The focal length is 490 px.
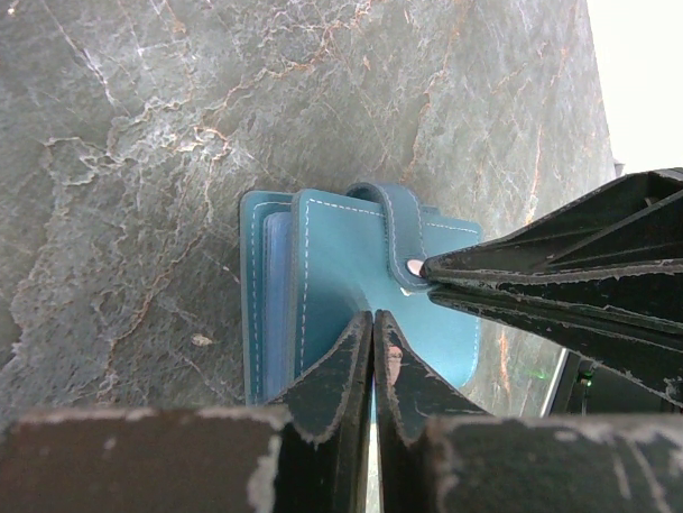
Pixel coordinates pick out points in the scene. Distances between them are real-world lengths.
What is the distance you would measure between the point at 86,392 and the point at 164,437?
91mm

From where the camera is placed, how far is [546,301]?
0.129 metres

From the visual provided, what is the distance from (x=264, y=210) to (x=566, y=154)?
12.28 inches

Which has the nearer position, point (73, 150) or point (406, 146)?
point (73, 150)

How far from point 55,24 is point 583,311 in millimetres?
140

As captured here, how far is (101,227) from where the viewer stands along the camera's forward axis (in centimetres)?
11.3

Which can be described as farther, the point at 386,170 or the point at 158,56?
the point at 386,170

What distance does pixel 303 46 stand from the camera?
160mm

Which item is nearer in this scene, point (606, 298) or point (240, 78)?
point (606, 298)

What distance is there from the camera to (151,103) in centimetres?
12.2

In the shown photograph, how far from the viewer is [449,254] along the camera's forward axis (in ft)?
0.516

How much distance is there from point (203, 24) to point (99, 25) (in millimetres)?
28

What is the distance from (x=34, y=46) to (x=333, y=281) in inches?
3.43

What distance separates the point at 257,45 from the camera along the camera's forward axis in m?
0.146

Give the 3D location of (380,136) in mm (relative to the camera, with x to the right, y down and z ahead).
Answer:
(16, -47, 191)

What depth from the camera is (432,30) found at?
0.725ft

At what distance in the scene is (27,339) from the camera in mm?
102

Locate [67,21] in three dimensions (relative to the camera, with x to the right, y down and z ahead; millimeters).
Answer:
(-59, -50, 108)

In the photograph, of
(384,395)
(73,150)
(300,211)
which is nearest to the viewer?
(384,395)

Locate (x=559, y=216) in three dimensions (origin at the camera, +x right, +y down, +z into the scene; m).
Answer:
(0.071, -0.013, 0.152)

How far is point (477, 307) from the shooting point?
0.476 feet

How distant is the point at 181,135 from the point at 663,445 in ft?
0.406

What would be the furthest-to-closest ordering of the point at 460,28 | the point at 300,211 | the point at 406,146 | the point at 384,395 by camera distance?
the point at 460,28
the point at 406,146
the point at 300,211
the point at 384,395
